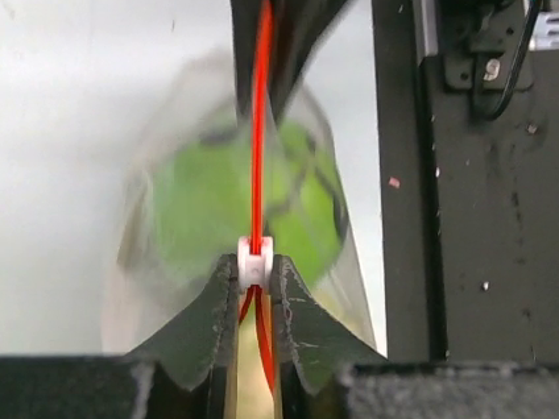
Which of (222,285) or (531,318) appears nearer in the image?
(222,285)

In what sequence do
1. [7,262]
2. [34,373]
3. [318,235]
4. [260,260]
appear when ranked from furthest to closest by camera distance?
[7,262]
[318,235]
[260,260]
[34,373]

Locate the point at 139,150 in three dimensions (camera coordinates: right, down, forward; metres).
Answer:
(-0.109, -0.046, 0.395)

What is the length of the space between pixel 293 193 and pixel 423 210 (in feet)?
0.793

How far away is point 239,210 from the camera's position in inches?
7.21

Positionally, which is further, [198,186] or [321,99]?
[321,99]

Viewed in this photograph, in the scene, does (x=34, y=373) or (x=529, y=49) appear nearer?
(x=34, y=373)

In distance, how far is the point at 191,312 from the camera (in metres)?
0.100

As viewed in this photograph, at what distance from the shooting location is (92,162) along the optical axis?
1.282 ft

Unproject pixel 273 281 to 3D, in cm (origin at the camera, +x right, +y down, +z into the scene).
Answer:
(-0.2, 1.7, 12.5)

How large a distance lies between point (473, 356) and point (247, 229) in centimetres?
25.6

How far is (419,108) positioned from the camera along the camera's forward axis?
421mm

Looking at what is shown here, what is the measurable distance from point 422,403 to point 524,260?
0.386m

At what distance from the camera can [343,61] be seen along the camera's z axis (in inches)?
16.41

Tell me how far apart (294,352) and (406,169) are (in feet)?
1.132

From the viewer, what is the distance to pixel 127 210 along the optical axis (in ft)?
1.247

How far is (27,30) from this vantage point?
0.414 m

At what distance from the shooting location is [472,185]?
39.3cm

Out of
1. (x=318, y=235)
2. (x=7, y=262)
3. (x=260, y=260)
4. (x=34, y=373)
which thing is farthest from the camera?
(x=7, y=262)

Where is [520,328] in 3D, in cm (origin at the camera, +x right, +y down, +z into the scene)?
(16.9, 8.4, 37.0)

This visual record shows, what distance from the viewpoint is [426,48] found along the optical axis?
1.374 feet

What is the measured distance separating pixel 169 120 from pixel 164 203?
21.2 centimetres

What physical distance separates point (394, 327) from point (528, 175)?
15.3 cm
